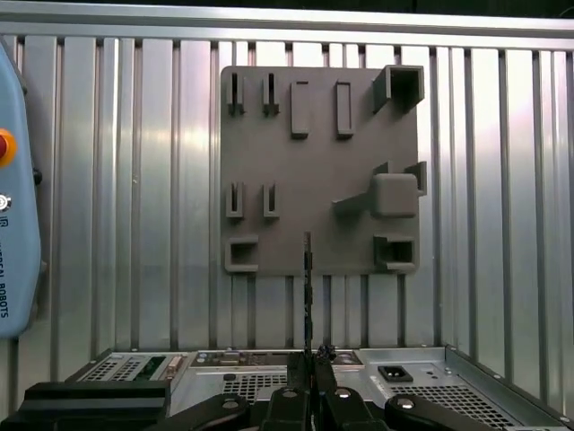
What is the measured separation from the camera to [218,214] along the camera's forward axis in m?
0.368

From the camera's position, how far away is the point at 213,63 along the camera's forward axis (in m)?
0.373

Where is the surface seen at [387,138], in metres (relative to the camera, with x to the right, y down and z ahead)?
(0.108, -0.086, 0.374)

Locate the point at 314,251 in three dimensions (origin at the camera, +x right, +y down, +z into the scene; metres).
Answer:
(0.030, 0.032, 0.367)

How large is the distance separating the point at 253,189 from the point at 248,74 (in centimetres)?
12.1

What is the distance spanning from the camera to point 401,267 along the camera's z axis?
13.10 inches

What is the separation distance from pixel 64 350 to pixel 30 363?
33 millimetres

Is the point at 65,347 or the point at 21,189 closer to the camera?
the point at 21,189

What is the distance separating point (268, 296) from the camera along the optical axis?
0.368 meters

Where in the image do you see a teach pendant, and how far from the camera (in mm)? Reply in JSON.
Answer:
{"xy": [13, 225], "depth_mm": 316}

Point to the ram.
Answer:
(307,286)

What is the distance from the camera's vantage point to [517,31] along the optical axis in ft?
1.298

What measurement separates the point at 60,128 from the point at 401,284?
1.277ft

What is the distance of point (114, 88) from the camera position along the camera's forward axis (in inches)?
14.36

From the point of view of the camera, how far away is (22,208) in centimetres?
31.7

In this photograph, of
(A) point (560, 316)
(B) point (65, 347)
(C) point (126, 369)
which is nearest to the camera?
(C) point (126, 369)

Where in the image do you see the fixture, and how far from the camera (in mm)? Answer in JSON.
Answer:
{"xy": [315, 179], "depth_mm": 369}

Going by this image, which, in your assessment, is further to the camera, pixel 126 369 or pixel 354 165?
pixel 354 165

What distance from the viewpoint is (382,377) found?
1.082 feet

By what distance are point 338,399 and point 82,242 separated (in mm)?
336
